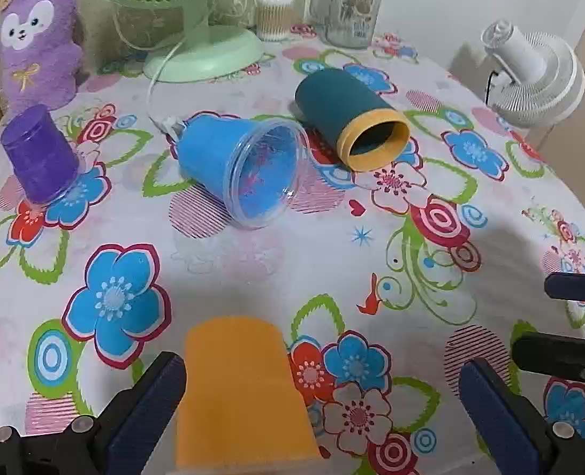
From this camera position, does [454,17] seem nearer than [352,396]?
No

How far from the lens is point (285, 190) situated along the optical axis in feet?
0.849

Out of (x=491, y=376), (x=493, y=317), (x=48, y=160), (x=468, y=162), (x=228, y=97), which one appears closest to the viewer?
(x=491, y=376)

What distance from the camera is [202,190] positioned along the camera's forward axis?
264 mm

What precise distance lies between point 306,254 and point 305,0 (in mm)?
511

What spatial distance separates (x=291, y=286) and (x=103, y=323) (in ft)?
0.443

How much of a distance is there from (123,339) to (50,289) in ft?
0.280

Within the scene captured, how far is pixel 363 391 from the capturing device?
0.178 meters

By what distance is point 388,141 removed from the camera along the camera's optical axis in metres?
0.290

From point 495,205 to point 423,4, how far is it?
1.866ft

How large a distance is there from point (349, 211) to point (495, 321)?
5.64 inches

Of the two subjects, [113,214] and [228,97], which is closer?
[113,214]

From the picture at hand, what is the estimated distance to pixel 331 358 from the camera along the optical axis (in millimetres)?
189

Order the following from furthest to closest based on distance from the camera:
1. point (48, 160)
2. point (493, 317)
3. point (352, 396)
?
point (48, 160), point (493, 317), point (352, 396)

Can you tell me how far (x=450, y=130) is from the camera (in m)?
0.339

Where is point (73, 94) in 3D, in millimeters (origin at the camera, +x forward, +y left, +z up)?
(361, 315, 208)

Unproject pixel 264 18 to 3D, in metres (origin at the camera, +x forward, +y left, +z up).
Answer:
(0.431, 0.051, 0.343)

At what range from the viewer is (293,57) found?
419 millimetres

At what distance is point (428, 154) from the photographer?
1.005 feet

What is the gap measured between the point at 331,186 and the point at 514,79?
67.5 cm

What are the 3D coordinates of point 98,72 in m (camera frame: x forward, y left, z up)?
(0.406, 0.310, 0.263)

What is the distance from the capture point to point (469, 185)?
0.934ft

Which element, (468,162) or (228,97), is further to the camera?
(228,97)
